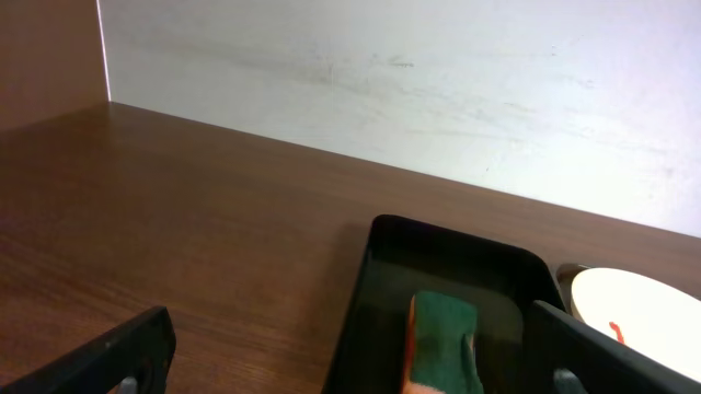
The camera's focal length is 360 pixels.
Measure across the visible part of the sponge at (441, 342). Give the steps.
True size ≈ 5.4 cm
Opposite edges: (406, 342), (472, 342)
Size in pixels = 472 − 406 = 66 px
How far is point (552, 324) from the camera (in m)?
0.082
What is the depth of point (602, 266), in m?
0.472
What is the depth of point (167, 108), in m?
0.666
